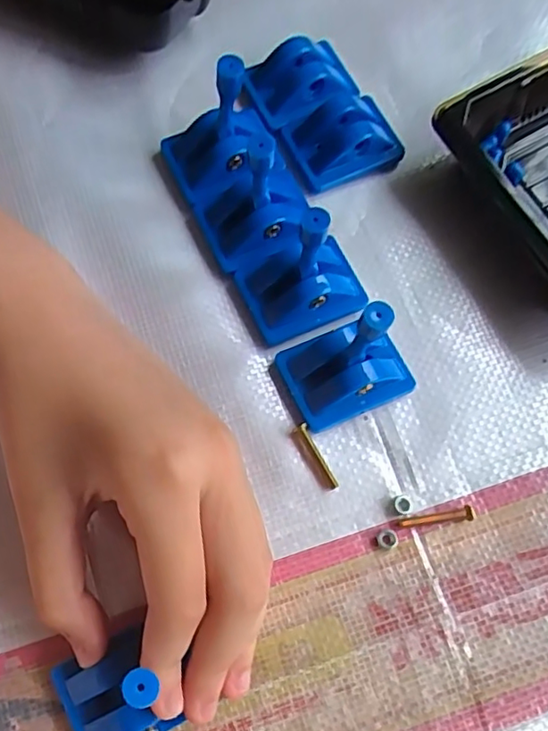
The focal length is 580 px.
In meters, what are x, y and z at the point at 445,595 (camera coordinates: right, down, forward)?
(0.059, 0.080, 0.194)

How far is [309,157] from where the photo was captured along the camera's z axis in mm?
264

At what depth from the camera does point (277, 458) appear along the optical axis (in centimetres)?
20.8

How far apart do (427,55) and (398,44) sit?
15 millimetres

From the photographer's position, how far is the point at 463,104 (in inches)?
10.09

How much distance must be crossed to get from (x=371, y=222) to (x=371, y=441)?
0.098 metres

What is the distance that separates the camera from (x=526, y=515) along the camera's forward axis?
0.689 ft

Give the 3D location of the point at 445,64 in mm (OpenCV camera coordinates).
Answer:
(80, -138, 311)

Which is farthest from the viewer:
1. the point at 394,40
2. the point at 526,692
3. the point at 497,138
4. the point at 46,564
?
the point at 394,40

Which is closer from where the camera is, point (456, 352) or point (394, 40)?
point (456, 352)

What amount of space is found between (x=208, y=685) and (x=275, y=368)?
11.7 centimetres

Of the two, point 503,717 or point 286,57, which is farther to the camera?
point 286,57

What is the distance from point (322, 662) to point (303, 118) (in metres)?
0.220

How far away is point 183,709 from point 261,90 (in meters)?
0.250

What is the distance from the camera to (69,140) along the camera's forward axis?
0.858ft

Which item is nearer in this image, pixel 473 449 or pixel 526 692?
pixel 526 692

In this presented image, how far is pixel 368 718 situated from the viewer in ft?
0.573

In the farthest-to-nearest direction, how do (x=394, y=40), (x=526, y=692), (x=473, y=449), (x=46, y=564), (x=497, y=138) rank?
(x=394, y=40)
(x=497, y=138)
(x=473, y=449)
(x=526, y=692)
(x=46, y=564)

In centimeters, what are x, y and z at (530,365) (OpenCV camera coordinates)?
(9.9, 0.2, 23.8)

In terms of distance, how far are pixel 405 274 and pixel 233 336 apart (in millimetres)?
77

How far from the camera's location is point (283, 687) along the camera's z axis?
0.578 ft

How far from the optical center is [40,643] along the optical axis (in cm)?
17.4

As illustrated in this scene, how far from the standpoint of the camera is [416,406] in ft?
0.738
